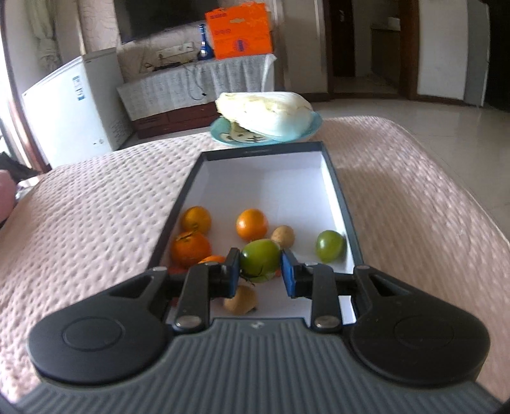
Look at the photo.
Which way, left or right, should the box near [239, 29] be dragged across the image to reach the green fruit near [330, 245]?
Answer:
Right
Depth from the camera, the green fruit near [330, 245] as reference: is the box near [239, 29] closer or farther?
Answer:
Farther
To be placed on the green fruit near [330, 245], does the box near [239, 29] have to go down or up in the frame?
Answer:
Down
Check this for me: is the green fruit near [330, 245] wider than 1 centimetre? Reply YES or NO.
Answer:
YES
